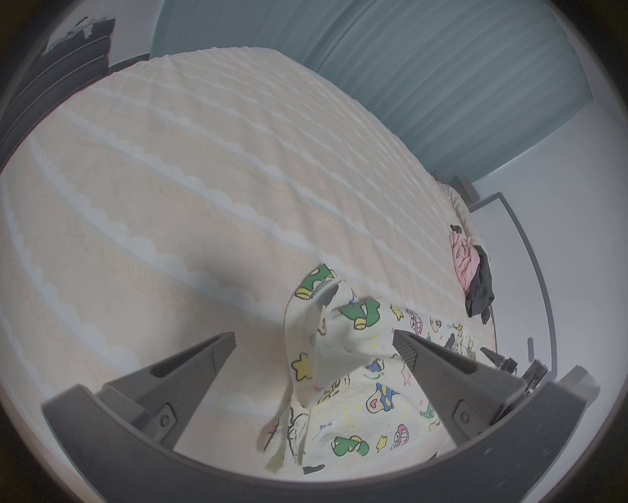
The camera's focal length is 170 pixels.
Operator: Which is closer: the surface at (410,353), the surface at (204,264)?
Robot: the surface at (410,353)
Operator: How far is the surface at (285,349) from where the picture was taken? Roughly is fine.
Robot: 5 inches
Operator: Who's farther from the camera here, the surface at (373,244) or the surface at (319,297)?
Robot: the surface at (373,244)
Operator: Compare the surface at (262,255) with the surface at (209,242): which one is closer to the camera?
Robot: the surface at (209,242)
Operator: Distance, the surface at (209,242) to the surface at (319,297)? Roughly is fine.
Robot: 4 inches
